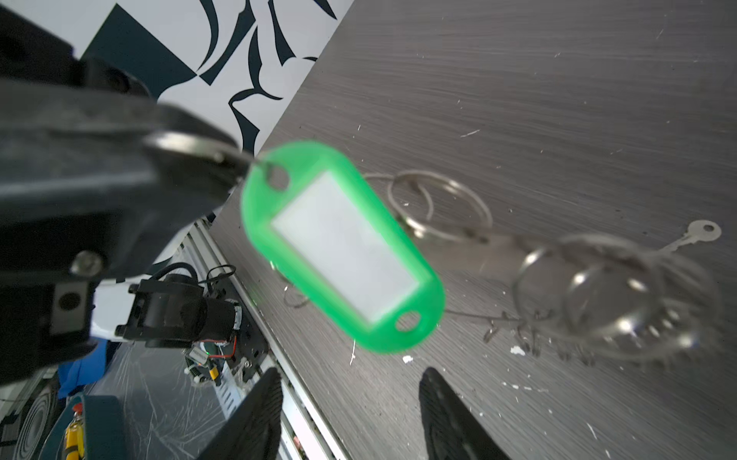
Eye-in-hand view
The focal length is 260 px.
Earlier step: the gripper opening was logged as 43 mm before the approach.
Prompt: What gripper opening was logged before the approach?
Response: The logged gripper opening was 43 mm.

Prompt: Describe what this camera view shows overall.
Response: A green plastic tag with a blank white label hangs close to the camera, above a dark grey, wood-grained surface. Blurry metal rings and a key are on the right, and the dark tips of a gripper show at the bottom edge. On the left are black mechanical parts, a white panel with a dark leafy pattern, and some equipment beyond the table edge.

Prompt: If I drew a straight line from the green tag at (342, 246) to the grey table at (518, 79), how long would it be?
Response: 15 inches.

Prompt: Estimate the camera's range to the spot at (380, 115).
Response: 17 inches.

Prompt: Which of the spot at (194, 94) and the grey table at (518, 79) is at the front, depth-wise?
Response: The grey table at (518, 79).

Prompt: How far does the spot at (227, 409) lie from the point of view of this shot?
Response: 15 inches.

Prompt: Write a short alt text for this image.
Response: A green key tag with a blank label seen up close above a grey table, with metal rings and a key nearby.

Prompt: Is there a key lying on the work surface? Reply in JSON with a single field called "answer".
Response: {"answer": "yes"}

